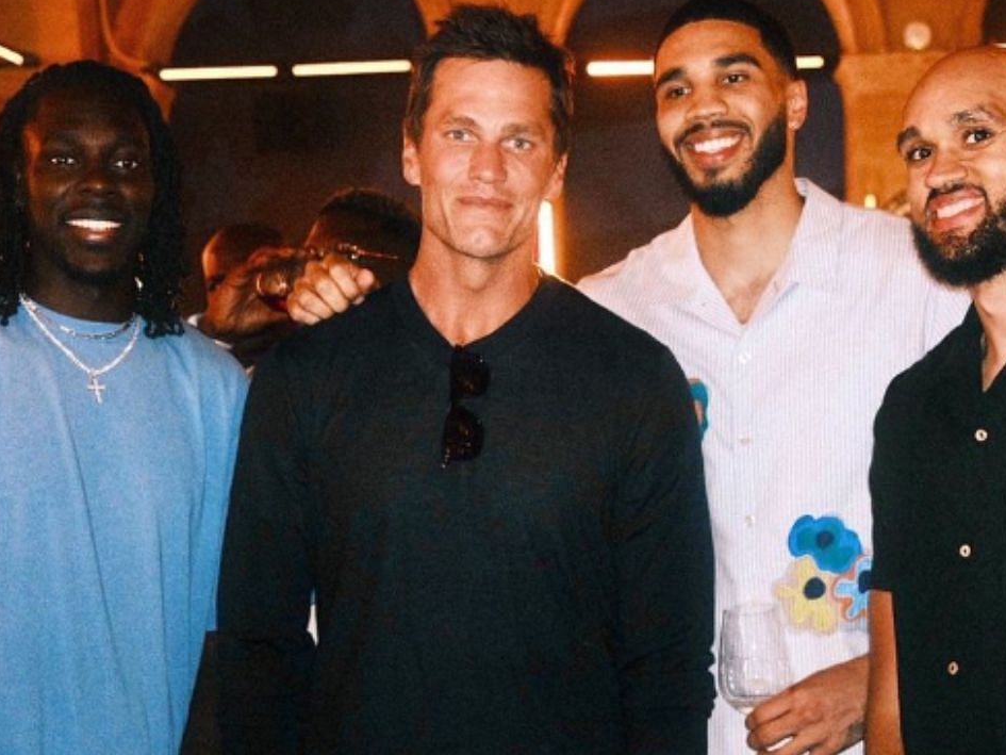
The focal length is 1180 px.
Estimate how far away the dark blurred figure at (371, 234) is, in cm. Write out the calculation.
Opposite edges: (318, 210), (415, 258)
Real size ≈ 31.1 cm
Apparent size = √((415 − 318)² + (258 − 210)²) = 108 px
Depth = focal length × real size / apparent size = 1180 × 31.1 / 108 = 339.8 cm
